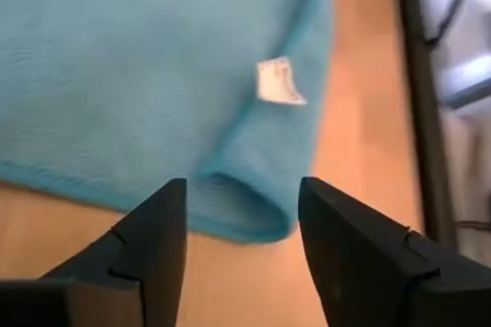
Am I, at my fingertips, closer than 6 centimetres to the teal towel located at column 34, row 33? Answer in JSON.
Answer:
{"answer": false}
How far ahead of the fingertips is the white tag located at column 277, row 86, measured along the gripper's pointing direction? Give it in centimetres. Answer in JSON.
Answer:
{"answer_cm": 6.5}
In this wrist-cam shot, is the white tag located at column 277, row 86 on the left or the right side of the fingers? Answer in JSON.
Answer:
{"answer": "right"}
